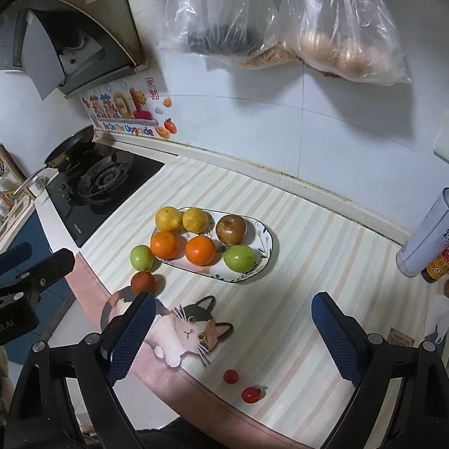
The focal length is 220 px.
Operator: What's the camera depth reading for the lemon at (167, 218)? (Unit: mm)
Robot: Around 446 mm.
Operator: What's the camera depth reading for the red fruit at (231, 376)? (Unit: mm)
Robot: Around 302 mm.
Operator: What's the camera depth reading for the green apple at (238, 258)? (Unit: mm)
Robot: Around 386 mm.
Operator: Determine the physical width of the green apple at (238, 258). (Unit: mm)
Robot: About 57 mm.
